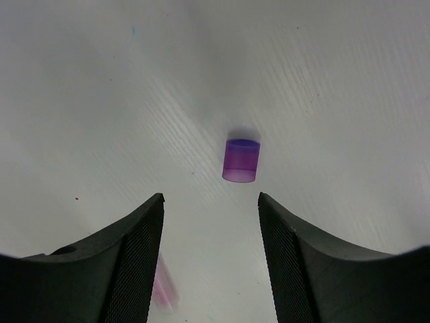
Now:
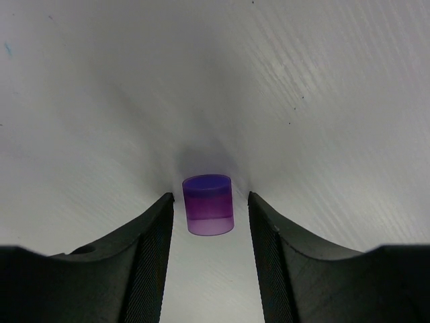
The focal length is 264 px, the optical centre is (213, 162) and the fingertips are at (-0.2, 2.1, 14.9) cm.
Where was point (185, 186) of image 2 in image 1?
[228, 143]
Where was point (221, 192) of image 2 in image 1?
[252, 151]
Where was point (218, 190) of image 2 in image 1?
[250, 149]
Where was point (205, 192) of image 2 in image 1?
[243, 148]
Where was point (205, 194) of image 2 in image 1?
[243, 150]
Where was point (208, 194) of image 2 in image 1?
[243, 151]
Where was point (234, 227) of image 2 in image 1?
[255, 180]
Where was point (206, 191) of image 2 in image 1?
[244, 148]
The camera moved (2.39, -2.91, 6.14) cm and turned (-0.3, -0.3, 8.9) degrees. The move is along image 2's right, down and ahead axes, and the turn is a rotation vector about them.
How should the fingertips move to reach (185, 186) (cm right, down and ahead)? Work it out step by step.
Same point in image 1: (228, 143)
Lens distortion: small
Without the rotation = (228, 143) rotated by (0.3, 0.3, -8.9) degrees = (226, 139)
Parallax in y = 139 - 186 = -47 px
Pixels from centre = 139 - 162 = -23 px
Depth = (focal length * move down - pixels from centre * move ahead) / parallax = (264 * (-2.91) - (-23) * 6.14) / (-47) = (-768.24 - (-141.22)) / (-47) = -627.02 / (-47) = 13.3 cm
Right of the camera = (x - centre x) * depth / focal length = (185 - 213) * 13.3 / 264 = -1.4 cm
Down from the camera = (y - centre y) * depth / focal length = (186 - 162) * 13.3 / 264 = 1.2 cm
Offset = (right, down, depth) - fingertips = (-1.4, 1.2, 13.3) - (-0.2, 2.1, 14.9) = (-1.2, -0.9, -1.6) cm
Is that point where the fingertips would close? maybe
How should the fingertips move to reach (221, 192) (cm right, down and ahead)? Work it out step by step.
Same point in image 1: (252, 151)
Lens distortion: small
Without the rotation = (252, 151) rotated by (0.3, 0.3, -8.9) degrees = (251, 144)
Parallax in y = 144 - 192 = -48 px
Pixels from centre = 144 - 162 = -18 px
Depth = (focal length * move down - pixels from centre * move ahead) / parallax = (264 * (-2.91) - (-18) * 6.14) / (-48) = (-768.24 - (-110.52)) / (-48) = -657.72 / (-48) = 13.7 cm
Right of the camera = (x - centre x) * depth / focal length = (221 - 213) * 13.7 / 264 = 0.4 cm
Down from the camera = (y - centre y) * depth / focal length = (192 - 162) * 13.7 / 264 = 1.6 cm
Offset = (right, down, depth) - fingertips = (0.4, 1.6, 13.7) - (-0.2, 2.1, 14.9) = (0.6, -0.5, -1.2) cm
Is that point where the fingertips would close? maybe
